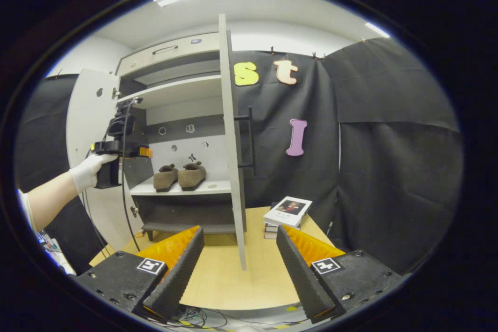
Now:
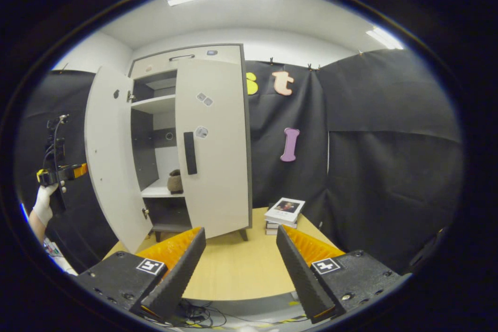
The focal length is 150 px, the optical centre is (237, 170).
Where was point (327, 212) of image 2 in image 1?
[338, 213]
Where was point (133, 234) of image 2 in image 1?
[121, 234]
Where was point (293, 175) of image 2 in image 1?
[301, 171]
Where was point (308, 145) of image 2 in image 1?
[317, 137]
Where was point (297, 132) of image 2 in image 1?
[304, 123]
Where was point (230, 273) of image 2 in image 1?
[217, 280]
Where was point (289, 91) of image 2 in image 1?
[293, 80]
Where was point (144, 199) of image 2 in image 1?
[132, 197]
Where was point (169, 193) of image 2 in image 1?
[155, 191]
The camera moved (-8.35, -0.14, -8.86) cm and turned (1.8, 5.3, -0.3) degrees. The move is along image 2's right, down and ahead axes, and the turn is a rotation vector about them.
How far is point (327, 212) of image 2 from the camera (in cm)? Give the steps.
In image 1: (338, 213)
Lens distortion: too large to triangulate
Depth by eye ≈ 118.1 cm
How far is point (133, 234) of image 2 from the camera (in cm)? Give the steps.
In image 1: (121, 234)
Lens distortion: too large to triangulate
Depth by eye ≈ 42.5 cm
